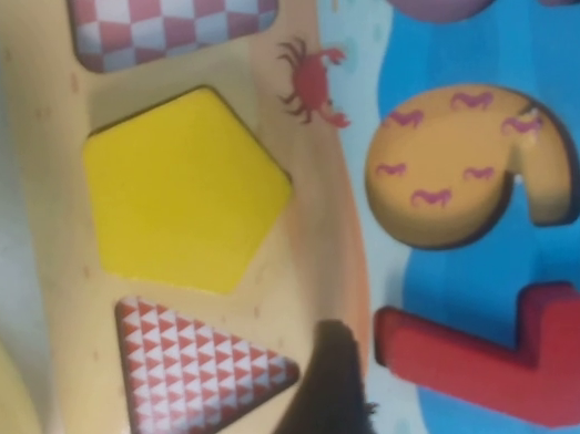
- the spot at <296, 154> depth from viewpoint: 0.120 m
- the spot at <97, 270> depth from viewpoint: 0.122 m
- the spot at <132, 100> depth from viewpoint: 0.116 m
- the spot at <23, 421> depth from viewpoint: 0.118 m
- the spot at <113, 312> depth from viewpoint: 0.125 m
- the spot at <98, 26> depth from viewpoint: 0.116 m
